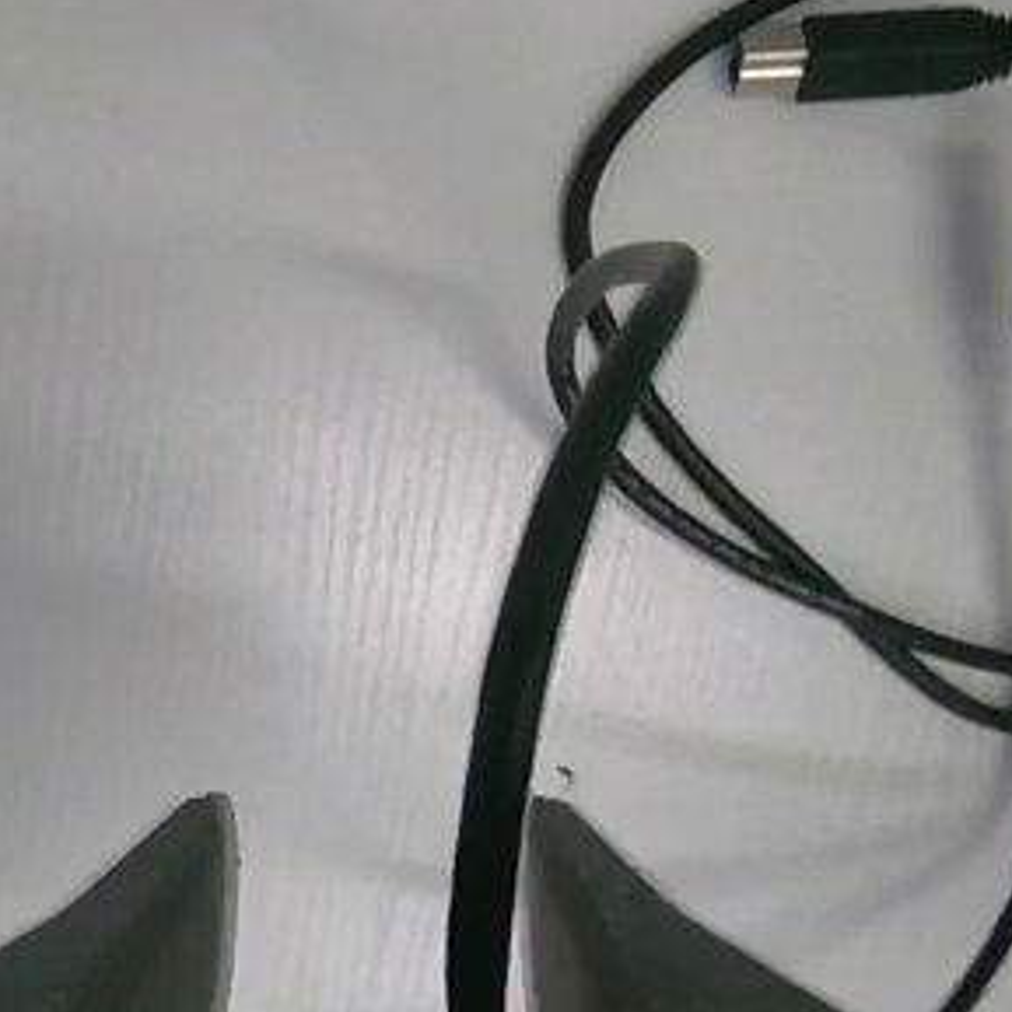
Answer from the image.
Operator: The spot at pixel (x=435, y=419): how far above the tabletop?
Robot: 0 mm
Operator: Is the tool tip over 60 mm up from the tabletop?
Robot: Yes
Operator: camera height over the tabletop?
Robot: 263 mm
